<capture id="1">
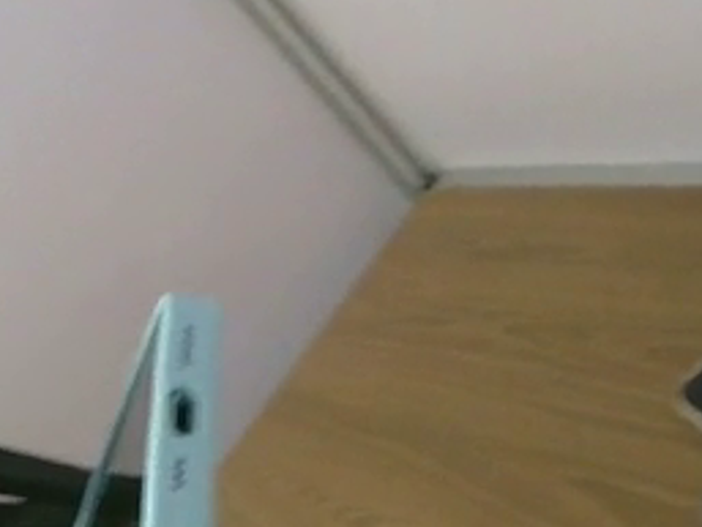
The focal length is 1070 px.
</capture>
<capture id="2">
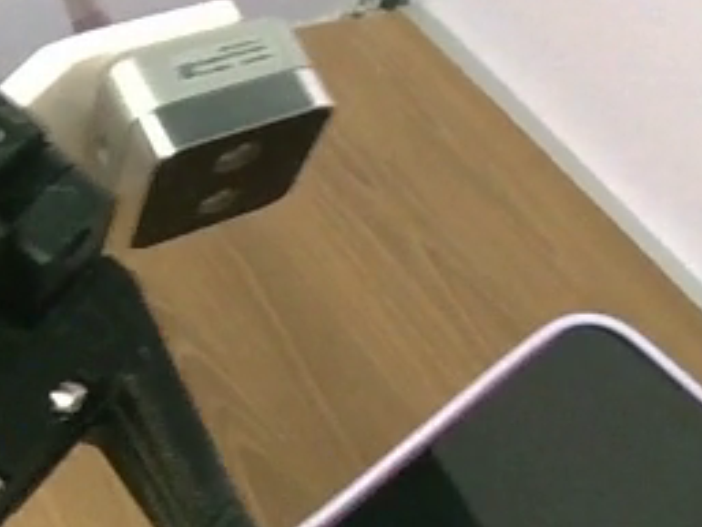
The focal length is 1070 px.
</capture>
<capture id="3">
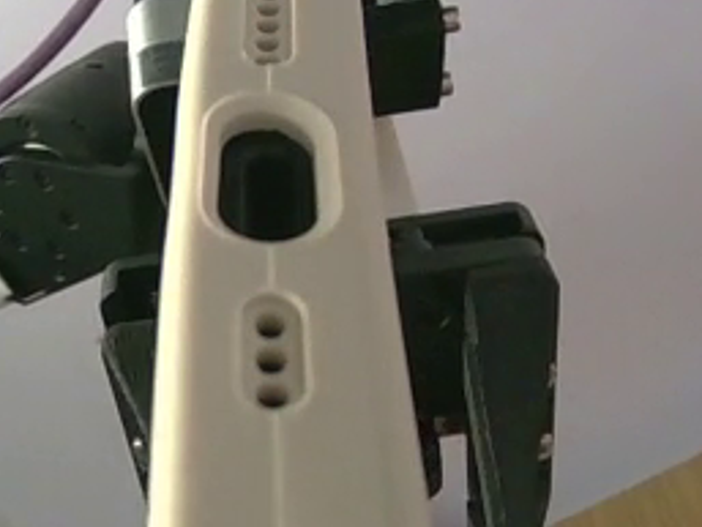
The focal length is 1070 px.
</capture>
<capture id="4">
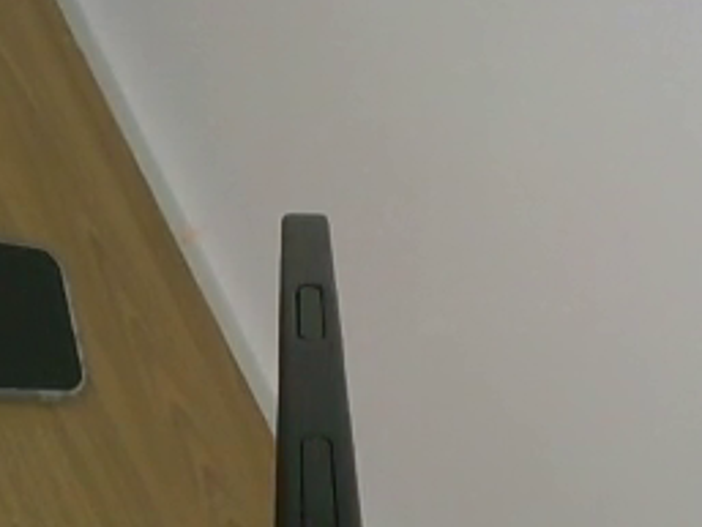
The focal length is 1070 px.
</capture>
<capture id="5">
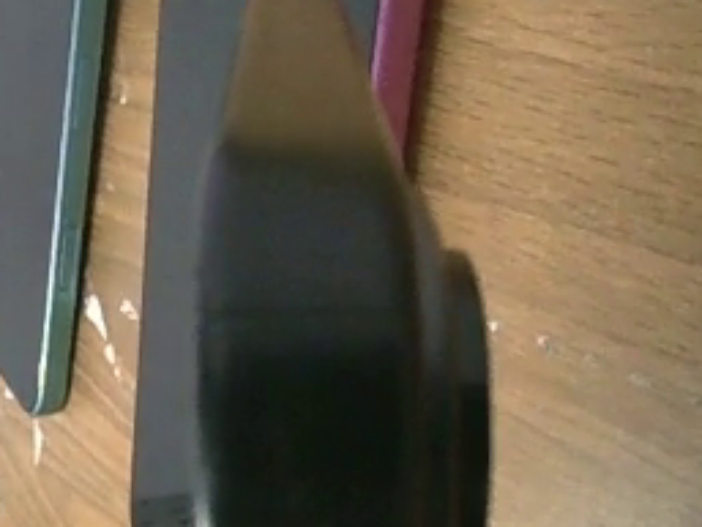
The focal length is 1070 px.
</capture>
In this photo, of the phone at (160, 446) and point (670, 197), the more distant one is the phone at (160, 446).
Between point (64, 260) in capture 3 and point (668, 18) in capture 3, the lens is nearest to point (64, 260) in capture 3.
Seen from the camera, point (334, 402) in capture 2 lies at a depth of 519 millimeters.
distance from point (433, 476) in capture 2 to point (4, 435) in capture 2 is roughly 81 millimeters
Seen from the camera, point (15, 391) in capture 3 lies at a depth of 792 millimeters.
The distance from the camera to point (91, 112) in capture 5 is 251 millimeters.
